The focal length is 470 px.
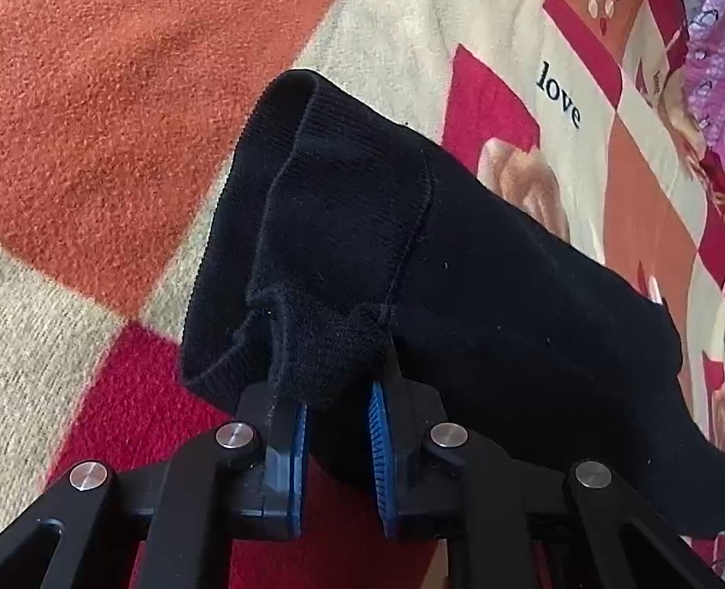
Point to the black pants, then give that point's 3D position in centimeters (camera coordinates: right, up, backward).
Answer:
[419, 270], at (1.8, 0.7, -14.7)

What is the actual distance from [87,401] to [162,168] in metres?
0.071

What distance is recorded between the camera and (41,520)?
0.056m

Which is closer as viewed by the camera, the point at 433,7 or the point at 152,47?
the point at 152,47

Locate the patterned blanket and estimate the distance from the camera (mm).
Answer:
[48, 132], 106 mm

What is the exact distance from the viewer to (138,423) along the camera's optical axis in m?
0.106

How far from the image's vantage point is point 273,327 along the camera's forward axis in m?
0.112

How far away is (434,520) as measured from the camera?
0.071m

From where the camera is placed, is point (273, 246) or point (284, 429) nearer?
point (284, 429)

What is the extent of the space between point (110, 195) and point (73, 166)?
14 millimetres

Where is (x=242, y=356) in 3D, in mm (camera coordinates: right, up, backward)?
(-29, -15, -113)

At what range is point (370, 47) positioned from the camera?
0.212m

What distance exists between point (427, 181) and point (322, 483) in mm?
102

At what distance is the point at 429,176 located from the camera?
155 millimetres

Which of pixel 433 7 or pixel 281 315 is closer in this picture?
pixel 281 315

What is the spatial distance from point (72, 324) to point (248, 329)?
0.147ft

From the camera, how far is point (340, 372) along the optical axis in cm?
10.2

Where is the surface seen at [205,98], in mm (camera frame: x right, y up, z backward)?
(-53, 66, -145)

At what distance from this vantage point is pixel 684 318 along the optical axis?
449mm
